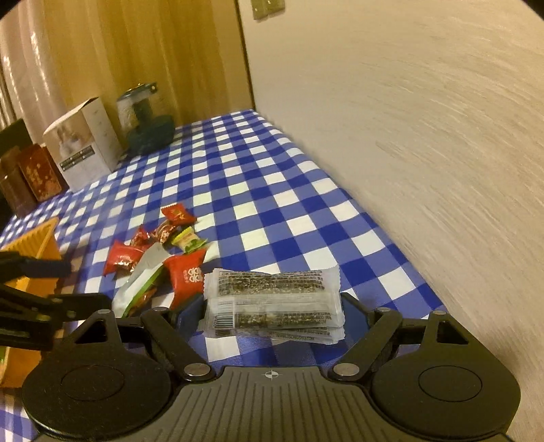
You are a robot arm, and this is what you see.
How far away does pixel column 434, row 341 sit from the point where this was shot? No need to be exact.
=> 6 cm.
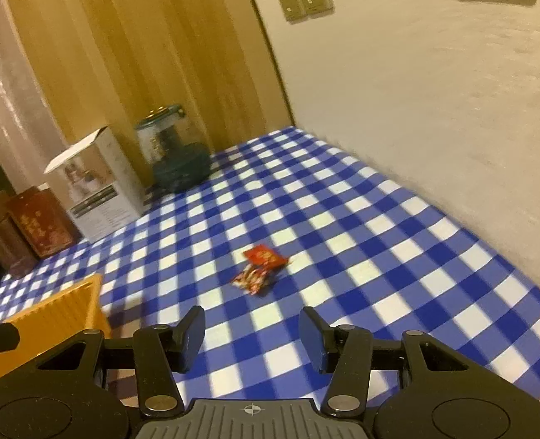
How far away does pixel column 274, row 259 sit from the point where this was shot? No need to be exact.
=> 35 cm.
